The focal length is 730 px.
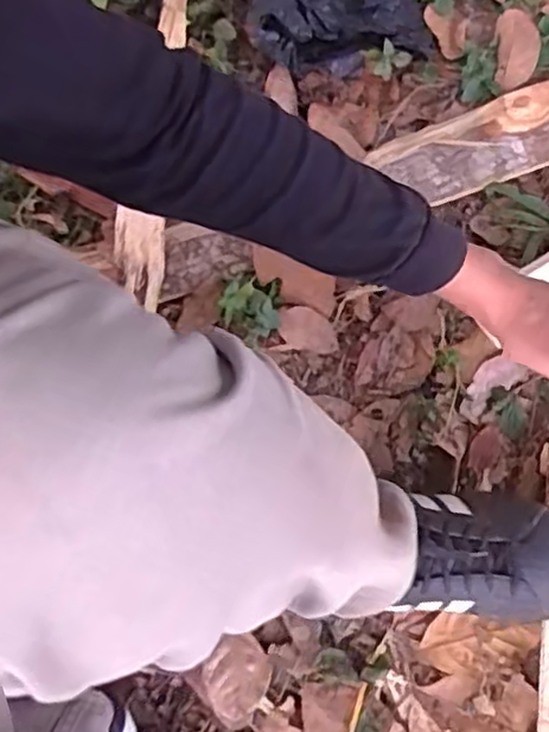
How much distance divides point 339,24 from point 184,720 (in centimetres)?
69.6

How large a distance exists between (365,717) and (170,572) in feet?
1.68

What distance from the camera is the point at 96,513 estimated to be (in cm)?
17.2

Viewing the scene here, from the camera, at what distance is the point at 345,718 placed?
62.4cm

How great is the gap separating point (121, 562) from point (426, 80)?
2.421 ft

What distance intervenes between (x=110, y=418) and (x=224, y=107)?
275mm

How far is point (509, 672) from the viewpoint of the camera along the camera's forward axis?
2.035ft

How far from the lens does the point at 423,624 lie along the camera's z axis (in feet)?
2.10

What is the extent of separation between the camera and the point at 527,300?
1.527 feet

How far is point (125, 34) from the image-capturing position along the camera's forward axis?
0.37 meters

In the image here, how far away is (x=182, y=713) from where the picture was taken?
655 millimetres

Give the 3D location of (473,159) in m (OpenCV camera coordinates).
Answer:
(0.216, -0.223, 0.746)

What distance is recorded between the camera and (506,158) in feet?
2.43

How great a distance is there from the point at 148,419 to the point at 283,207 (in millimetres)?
299

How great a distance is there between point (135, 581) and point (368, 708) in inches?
20.37

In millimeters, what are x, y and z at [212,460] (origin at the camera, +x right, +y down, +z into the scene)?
(-13, 23, 193)

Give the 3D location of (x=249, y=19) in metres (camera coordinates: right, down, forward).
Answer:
(-0.022, -0.382, 0.799)

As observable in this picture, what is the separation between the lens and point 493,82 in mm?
768
